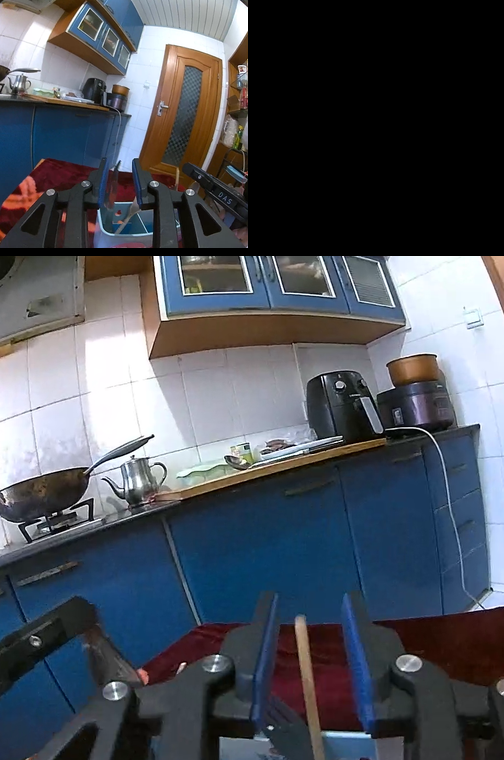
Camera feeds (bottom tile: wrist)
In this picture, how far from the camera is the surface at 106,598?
0.647 metres.

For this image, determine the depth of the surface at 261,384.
1.325 metres.

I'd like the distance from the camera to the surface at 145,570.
0.680 metres.

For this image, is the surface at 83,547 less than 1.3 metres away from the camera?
Yes.

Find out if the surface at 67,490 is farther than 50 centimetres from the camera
Yes.

